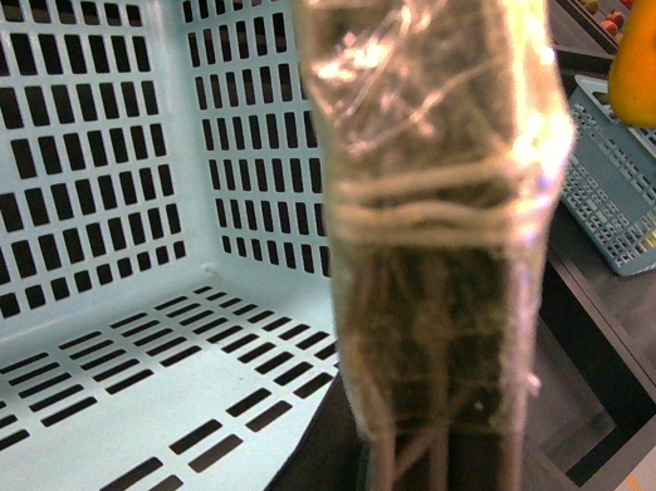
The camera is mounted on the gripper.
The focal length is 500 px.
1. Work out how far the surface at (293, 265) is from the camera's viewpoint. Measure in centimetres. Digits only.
33
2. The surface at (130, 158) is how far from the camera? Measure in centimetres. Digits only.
31
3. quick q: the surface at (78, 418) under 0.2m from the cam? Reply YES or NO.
NO
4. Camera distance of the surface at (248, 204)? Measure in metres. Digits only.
0.34
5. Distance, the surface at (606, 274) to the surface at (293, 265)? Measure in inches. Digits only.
32
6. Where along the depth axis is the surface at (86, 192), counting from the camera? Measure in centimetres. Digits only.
30
